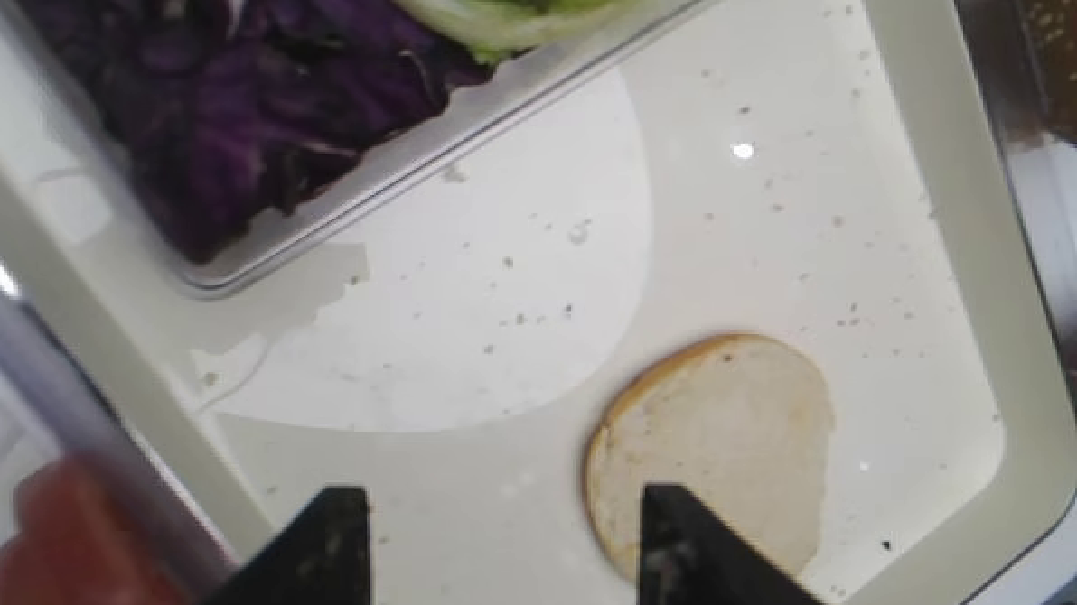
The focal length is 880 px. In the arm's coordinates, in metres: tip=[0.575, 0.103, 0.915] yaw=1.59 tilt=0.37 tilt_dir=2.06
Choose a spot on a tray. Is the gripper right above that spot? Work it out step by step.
Tray: at (653, 214)
Going straight down, the gripper lands at: (348, 357)
Gap right in the picture ~ 0.091 m
Gap up in the picture ~ 0.036 m
Picture right, in the arm's axes = (cos(yaw), sin(yaw)) = (cos(1.59), sin(1.59)) = (-0.019, 1.000)
Picture up, in the arm's axes = (-sin(yaw), cos(yaw)) = (-1.000, -0.019)
Move = gap right * picture right + gap up * picture up = 0.091 * (-0.019, 1.000) + 0.036 * (-1.000, -0.019) = (-0.038, 0.090) m
Target = tip + move = (0.575, 0.103) + (-0.038, 0.090) = (0.537, 0.193) m
Distance to move = sqrt((-0.038)**2 + 0.090**2) = 0.098 m
Lined up (within 0.02 m)? 0.098 >= 0.02, so no
